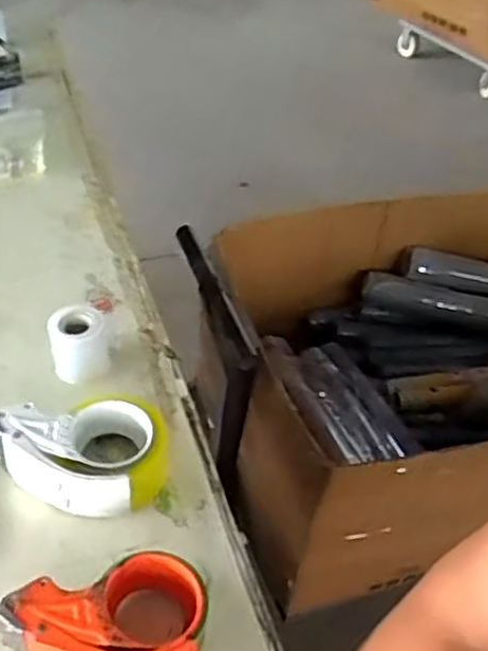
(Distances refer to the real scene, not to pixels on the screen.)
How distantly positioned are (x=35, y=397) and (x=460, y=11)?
6.819ft

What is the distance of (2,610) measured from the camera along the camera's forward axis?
1.717 ft

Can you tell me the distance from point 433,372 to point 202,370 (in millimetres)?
475

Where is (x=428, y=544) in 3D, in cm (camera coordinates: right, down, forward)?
(30.1, 36.0, 117.4)

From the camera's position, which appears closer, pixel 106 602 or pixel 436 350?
pixel 106 602

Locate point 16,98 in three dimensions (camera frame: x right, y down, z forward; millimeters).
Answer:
(-378, -375, 1178)

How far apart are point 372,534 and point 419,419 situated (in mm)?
328

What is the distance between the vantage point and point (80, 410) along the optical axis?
2.227 feet

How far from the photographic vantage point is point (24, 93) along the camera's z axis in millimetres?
1183

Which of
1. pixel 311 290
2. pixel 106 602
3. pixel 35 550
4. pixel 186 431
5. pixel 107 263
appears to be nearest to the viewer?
pixel 106 602

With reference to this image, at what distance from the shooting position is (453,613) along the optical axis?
1.311 ft

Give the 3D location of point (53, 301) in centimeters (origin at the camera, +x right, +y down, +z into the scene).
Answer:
(-23.2, -2.9, 85.6)

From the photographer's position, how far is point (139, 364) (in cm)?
78.1

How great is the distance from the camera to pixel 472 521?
1128 millimetres

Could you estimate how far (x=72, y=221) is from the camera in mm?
987

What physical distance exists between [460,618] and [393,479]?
62.1 centimetres

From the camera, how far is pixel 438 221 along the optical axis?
4.684 feet

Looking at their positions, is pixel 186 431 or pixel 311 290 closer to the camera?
pixel 186 431

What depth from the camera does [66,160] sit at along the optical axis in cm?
107.9

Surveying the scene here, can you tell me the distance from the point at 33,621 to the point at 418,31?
2520 millimetres

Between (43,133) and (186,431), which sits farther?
(43,133)

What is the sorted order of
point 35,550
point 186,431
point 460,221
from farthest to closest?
point 460,221 → point 186,431 → point 35,550

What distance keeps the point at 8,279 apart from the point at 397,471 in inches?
23.08
